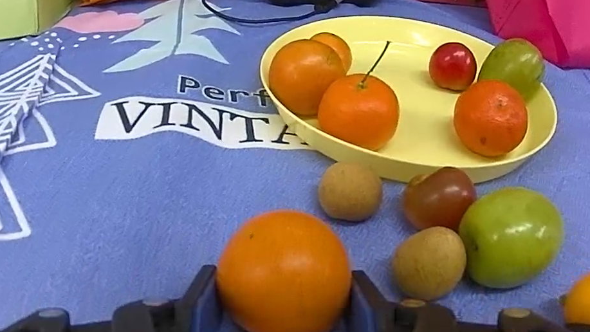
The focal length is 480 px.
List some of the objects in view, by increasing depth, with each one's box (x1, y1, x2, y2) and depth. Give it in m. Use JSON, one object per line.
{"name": "green fruit", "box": [459, 187, 564, 289], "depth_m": 0.155}
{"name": "dark red fruit", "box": [402, 167, 477, 232], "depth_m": 0.184}
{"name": "yellow plate", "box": [260, 16, 557, 183], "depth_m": 0.255}
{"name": "green fruit", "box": [477, 39, 545, 101], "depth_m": 0.271}
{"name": "dark red fruit", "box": [429, 42, 477, 91], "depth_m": 0.290}

